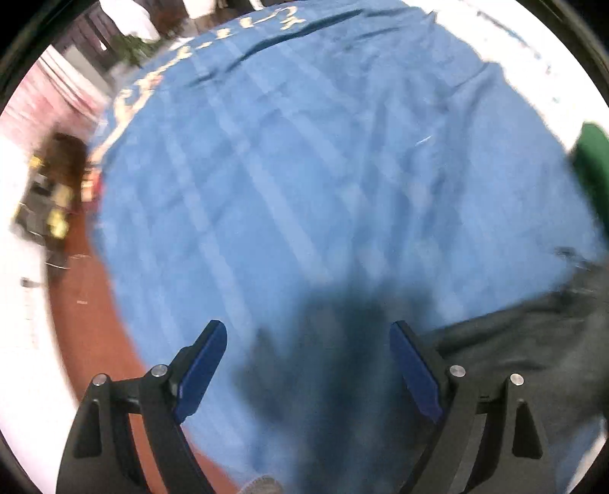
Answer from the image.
**Question:** The point at (354, 336) and the point at (108, 273): which one is nearer to the camera?
**Answer:** the point at (354, 336)

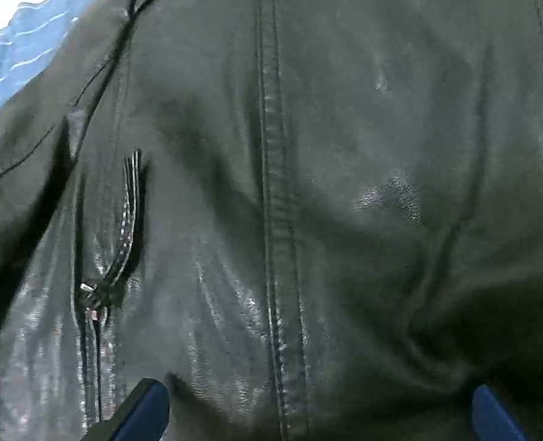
**Question:** The point at (143, 102) and the point at (388, 221): which one is nearer to the camera?
**Answer:** the point at (388, 221)

